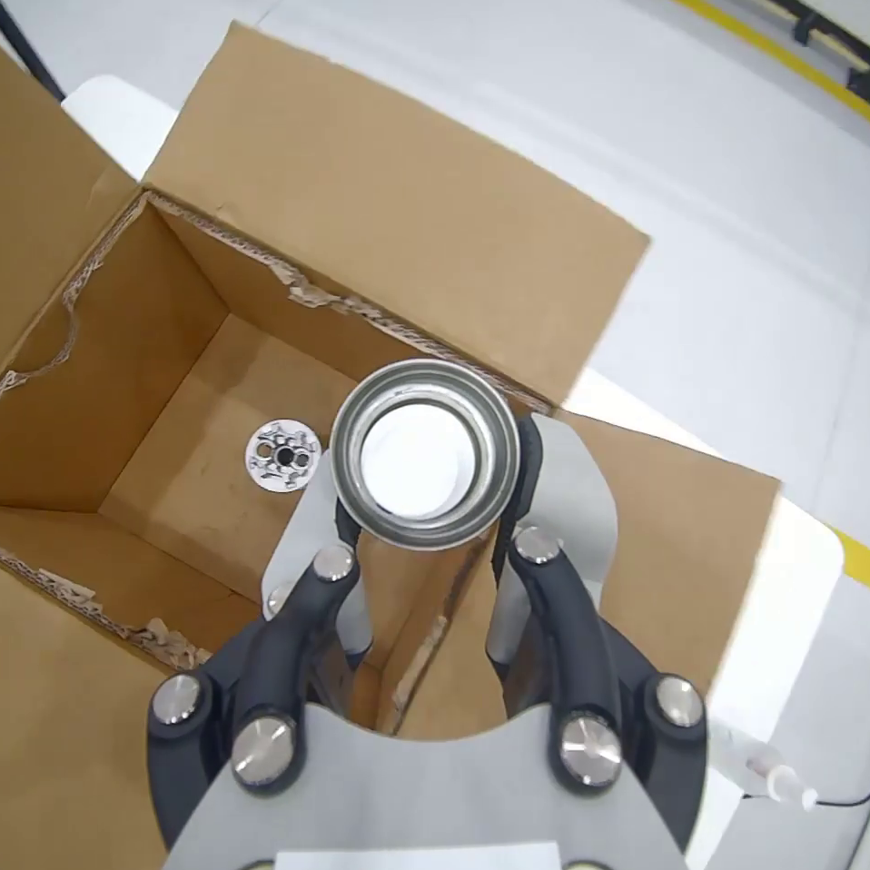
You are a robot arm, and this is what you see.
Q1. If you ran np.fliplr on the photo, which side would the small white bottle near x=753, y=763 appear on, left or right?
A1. Left.

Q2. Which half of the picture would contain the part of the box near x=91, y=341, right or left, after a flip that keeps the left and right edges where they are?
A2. Left.

